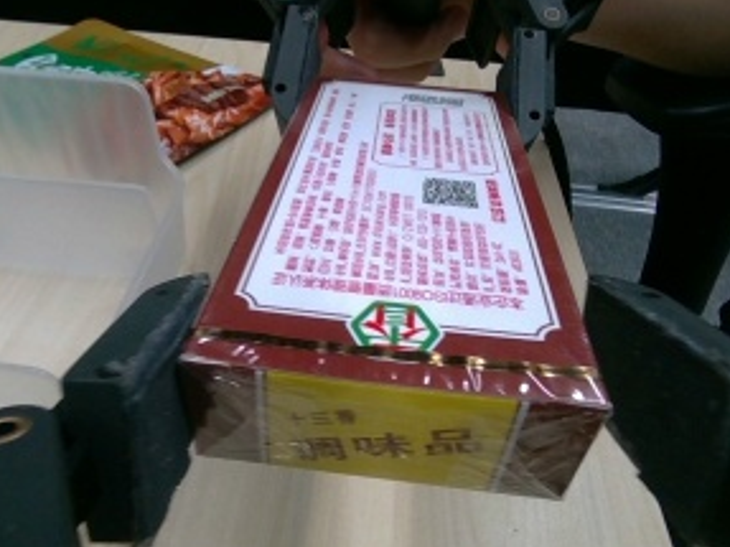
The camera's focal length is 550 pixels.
1. Not the pixel distance, the real one: how far is the spot at pixel 578,446 from the spot at pixel 667,443? Use a full sentence.
Taking depth into account, the spot at pixel 578,446 and the spot at pixel 667,443 are 0.5 inches apart.
2. Camera-to-spot at pixel 667,443 range? Use a full sentence.
The z-distance from the camera to the spot at pixel 667,443 is 3.1 inches.
3. 6 inches — is the spot at pixel 522,393 closer than that to the camera?
Yes.
4. the spot at pixel 632,136 further from lens than the spot at pixel 278,296
Yes.
5. What's the camera depth reading for the spot at pixel 578,446? Use a full sentence.
Measured from the camera, the spot at pixel 578,446 is 3.1 inches away.
6. Am I right that the spot at pixel 184,438 is closer to the camera than the spot at pixel 77,181, or not?
Yes.
